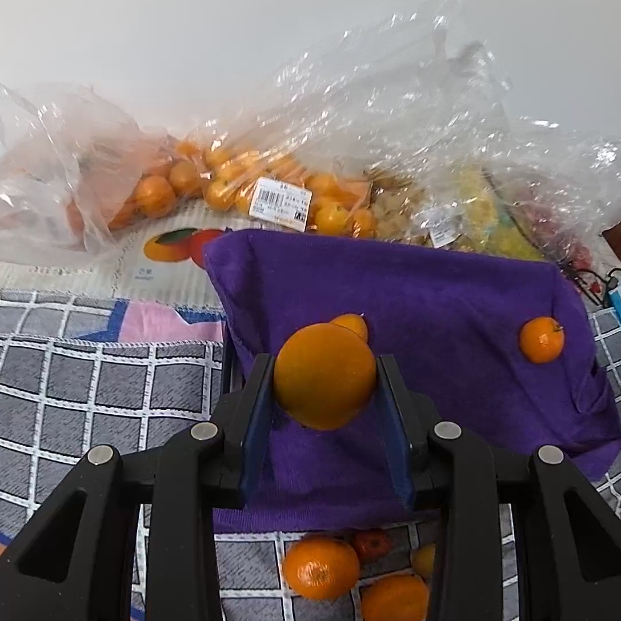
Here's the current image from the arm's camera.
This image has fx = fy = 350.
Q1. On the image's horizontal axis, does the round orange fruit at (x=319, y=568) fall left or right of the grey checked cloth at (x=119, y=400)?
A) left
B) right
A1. B)

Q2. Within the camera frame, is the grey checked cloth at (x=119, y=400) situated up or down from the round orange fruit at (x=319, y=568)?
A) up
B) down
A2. A)

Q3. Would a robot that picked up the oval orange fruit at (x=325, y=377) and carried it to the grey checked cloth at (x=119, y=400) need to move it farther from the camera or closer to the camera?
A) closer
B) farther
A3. B)

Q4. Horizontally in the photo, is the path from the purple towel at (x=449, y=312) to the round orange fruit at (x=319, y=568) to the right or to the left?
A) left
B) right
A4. A)

